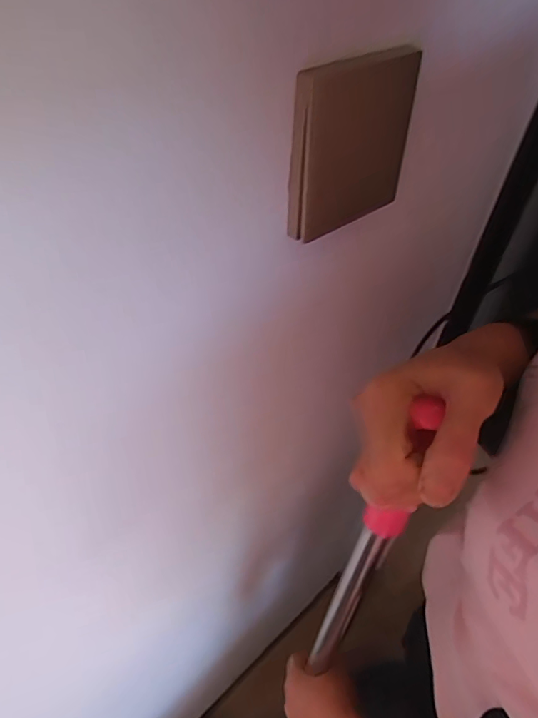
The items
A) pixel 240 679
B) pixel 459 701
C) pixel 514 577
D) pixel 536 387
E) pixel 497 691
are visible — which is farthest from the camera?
pixel 240 679

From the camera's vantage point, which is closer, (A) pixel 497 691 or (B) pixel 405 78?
(B) pixel 405 78

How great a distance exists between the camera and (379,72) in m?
0.243

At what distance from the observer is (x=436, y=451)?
248 mm

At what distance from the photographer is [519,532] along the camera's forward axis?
22.8 cm

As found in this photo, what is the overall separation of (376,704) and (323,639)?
286 millimetres

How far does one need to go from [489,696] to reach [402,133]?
0.410 m

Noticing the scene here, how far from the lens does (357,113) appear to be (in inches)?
9.87

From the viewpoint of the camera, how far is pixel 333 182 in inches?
10.52

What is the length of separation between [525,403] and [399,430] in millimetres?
104

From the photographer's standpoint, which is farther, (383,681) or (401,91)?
(383,681)

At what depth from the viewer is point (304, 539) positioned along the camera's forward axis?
889 mm

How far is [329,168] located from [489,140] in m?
0.260

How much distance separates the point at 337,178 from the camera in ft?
0.881

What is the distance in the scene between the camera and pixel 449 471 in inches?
9.60

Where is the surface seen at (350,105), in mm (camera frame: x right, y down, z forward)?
(42, -131, 244)

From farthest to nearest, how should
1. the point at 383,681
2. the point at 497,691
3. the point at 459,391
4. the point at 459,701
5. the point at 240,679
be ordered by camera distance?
the point at 240,679
the point at 383,681
the point at 459,701
the point at 497,691
the point at 459,391

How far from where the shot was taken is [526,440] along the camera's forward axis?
0.915 ft

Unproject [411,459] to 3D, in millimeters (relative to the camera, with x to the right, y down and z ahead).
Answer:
(75, 52, 248)

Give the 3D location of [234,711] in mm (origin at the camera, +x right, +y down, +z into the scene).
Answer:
(-80, 814, 1095)

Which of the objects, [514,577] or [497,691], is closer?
[514,577]

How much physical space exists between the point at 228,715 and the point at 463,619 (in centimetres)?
95.0

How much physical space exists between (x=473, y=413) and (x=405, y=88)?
0.594ft
